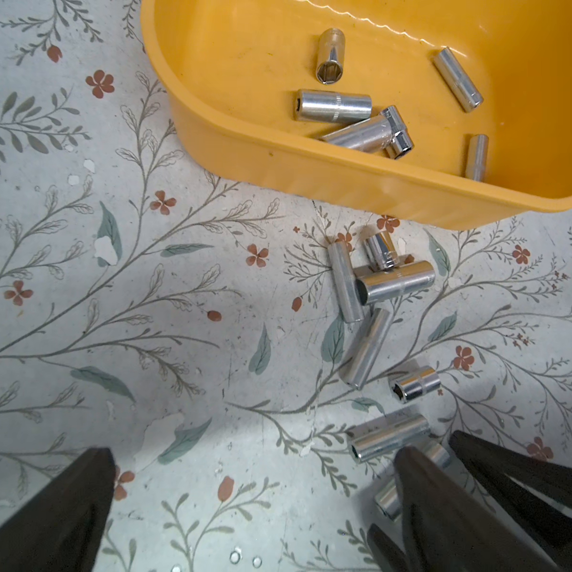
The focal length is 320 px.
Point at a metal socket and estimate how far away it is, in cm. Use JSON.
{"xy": [319, 106], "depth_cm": 20.2}
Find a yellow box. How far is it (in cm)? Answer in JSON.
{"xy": [233, 52], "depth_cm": 20.9}
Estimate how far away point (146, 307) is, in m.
0.175
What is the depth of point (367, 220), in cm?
20.8
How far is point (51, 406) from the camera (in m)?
0.159
